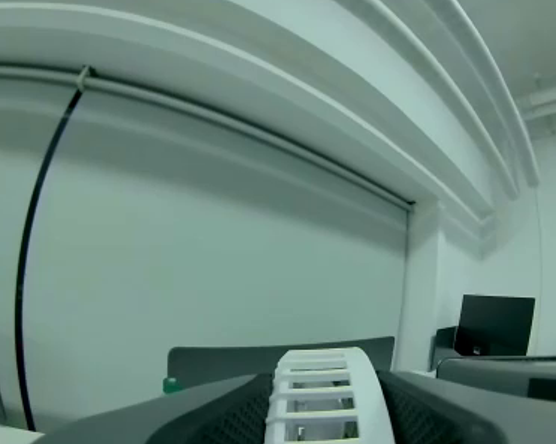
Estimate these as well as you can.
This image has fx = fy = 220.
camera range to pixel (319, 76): 88 centimetres.
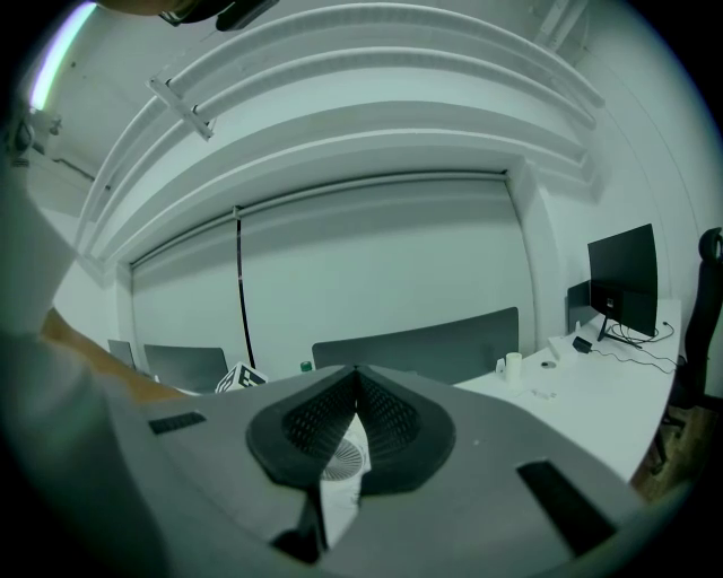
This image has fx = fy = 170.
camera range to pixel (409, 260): 82 centimetres.
